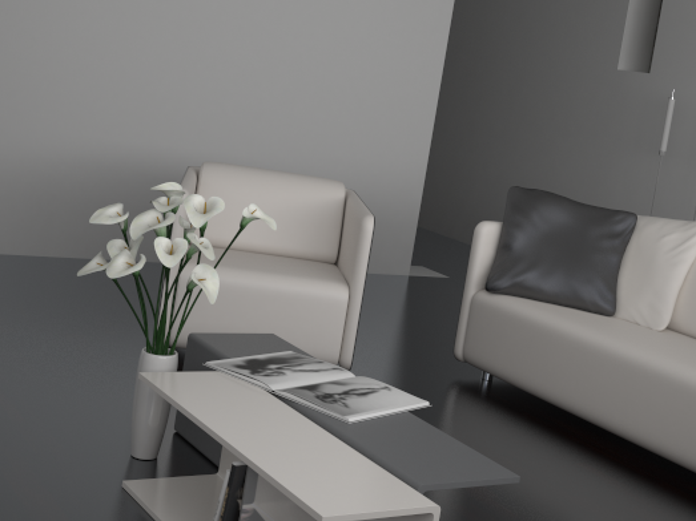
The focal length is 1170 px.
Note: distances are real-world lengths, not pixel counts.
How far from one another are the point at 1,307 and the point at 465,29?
5.33m

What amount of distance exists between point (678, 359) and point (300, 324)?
1399 millimetres

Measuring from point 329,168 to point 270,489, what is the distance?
418 centimetres

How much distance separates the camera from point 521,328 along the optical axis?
15.2 feet

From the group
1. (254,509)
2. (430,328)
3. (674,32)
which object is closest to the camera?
(254,509)

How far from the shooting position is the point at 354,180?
22.7 feet

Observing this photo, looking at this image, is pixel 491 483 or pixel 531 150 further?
pixel 531 150

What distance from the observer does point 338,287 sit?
14.8 feet

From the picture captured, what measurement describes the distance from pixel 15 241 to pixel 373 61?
224cm

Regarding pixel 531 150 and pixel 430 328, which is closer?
pixel 430 328

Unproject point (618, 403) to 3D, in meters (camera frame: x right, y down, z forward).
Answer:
(0.96, 0.51, 4.19)

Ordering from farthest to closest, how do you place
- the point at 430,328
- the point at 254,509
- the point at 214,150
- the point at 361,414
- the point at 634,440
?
the point at 214,150 → the point at 430,328 → the point at 634,440 → the point at 361,414 → the point at 254,509

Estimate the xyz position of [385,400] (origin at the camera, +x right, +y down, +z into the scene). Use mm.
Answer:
(103, 379, 3234)

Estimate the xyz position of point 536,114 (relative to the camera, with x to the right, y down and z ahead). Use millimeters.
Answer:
(1379, -1062, 8439)

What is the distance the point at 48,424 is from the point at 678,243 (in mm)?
2575

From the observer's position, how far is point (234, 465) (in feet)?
8.91

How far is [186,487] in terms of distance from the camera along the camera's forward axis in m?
3.26

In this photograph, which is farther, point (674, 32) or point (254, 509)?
point (674, 32)

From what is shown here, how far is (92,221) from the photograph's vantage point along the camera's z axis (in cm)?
327

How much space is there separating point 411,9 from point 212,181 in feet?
7.75

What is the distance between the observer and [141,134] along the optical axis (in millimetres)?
6211

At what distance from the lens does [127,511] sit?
3086mm

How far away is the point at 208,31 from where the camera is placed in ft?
20.5
